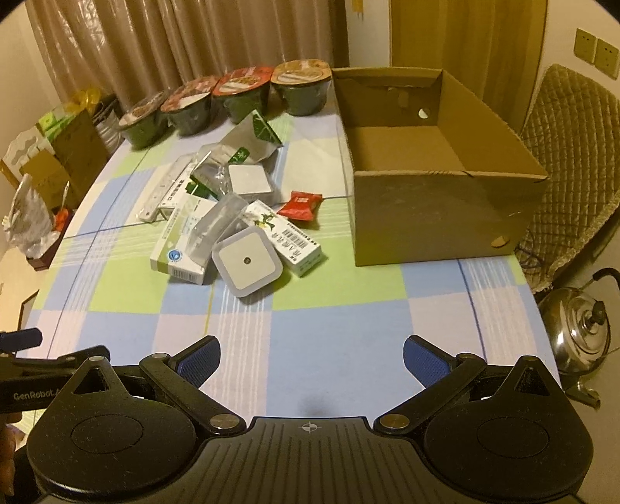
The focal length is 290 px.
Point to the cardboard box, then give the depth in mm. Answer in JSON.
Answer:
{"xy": [438, 209], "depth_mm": 250}

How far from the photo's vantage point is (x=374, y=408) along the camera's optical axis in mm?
230

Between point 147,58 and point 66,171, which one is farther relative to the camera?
point 147,58

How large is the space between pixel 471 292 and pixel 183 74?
160.5 centimetres

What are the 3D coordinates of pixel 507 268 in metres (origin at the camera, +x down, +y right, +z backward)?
(-0.001, 0.241, -0.290)

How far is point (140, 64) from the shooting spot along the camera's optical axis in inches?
41.84

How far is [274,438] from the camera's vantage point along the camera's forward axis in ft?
0.171

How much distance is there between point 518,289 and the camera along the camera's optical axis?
0.272m

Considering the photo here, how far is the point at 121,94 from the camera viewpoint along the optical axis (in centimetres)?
117.9

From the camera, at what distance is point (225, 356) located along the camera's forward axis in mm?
277

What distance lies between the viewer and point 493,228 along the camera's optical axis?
264 mm

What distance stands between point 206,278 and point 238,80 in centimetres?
47.8

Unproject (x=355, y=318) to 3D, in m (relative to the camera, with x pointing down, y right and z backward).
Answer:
(0.049, 0.047, -0.284)

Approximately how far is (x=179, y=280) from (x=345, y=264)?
8.12 inches

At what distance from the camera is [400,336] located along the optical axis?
0.873 ft

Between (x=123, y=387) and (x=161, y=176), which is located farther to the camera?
(x=161, y=176)

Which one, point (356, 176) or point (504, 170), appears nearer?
point (356, 176)

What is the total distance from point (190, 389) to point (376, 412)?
0.205 metres
